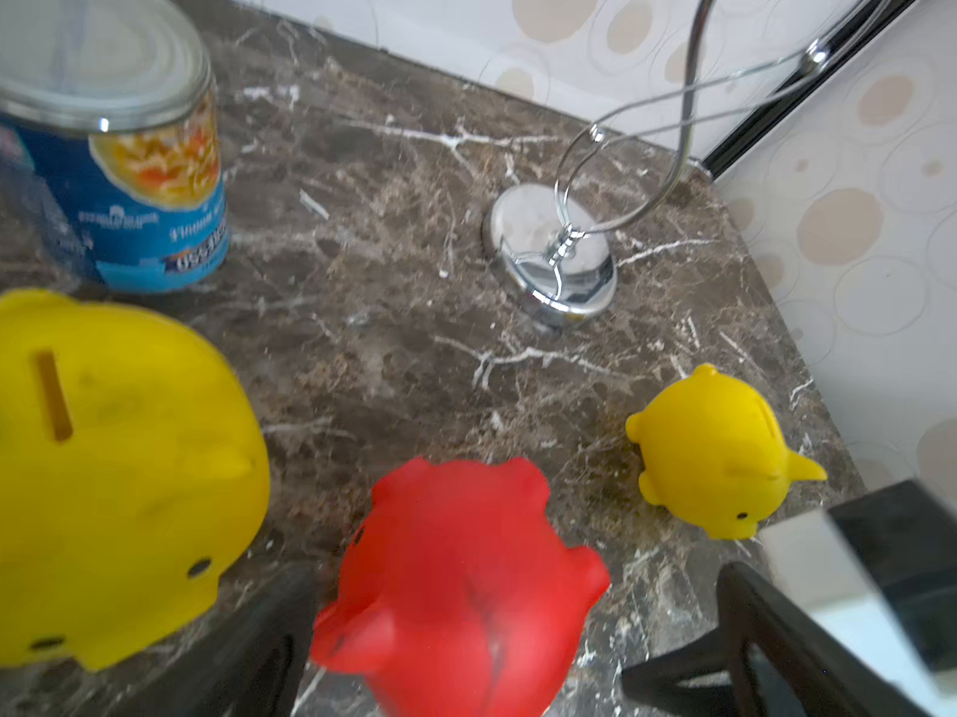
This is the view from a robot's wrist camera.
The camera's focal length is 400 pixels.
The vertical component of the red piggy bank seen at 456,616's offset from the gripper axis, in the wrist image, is 60 millimetres down.
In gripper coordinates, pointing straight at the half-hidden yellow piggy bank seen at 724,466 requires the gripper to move down.
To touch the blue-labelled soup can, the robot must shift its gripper 157 millimetres to the left, 106 millimetres up and 109 millimetres forward.
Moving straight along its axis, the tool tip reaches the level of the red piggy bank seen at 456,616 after 30 millimetres.
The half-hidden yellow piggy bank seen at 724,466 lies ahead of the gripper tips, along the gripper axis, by 153 millimetres.
